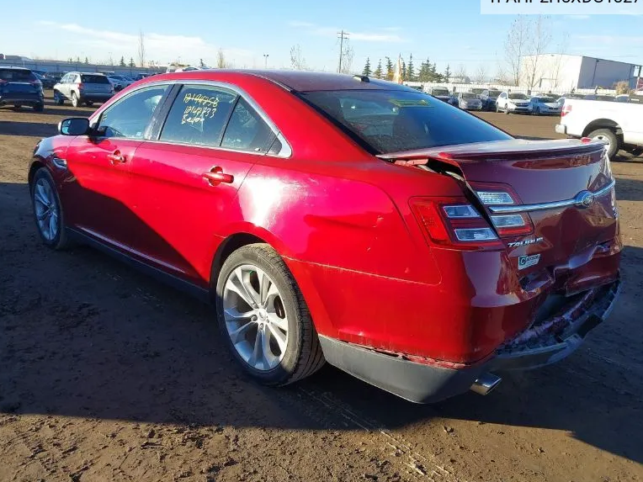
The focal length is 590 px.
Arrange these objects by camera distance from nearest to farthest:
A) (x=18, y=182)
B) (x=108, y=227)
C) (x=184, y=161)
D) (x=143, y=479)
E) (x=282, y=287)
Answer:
(x=143, y=479) < (x=282, y=287) < (x=184, y=161) < (x=108, y=227) < (x=18, y=182)

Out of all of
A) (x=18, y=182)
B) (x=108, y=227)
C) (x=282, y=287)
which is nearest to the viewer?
(x=282, y=287)

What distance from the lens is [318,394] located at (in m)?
3.21

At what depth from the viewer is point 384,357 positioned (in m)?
2.65

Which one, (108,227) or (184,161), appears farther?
(108,227)

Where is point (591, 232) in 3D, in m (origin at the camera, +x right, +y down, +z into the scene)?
(1.36, -0.04, 2.99)

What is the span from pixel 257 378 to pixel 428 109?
1964mm

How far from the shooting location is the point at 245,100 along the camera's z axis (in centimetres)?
353

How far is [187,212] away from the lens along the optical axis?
3672 millimetres

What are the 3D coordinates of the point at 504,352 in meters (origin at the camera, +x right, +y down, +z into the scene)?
(0.79, 0.48, 2.56)

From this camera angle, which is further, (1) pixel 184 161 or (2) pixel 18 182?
(2) pixel 18 182

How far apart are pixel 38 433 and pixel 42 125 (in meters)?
17.0

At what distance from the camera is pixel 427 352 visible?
2532mm

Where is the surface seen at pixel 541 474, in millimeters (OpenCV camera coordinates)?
(966, 1023, 2605)

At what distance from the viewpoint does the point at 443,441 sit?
9.28 ft

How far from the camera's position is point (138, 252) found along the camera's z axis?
14.0 ft

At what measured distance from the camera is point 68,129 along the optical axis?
469 cm

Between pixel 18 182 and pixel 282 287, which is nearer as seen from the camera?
pixel 282 287

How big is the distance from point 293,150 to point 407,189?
2.70ft

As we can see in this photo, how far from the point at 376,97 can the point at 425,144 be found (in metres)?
0.59

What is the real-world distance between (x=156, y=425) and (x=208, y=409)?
27cm

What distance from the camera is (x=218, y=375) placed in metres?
3.38

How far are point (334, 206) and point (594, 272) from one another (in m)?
1.43
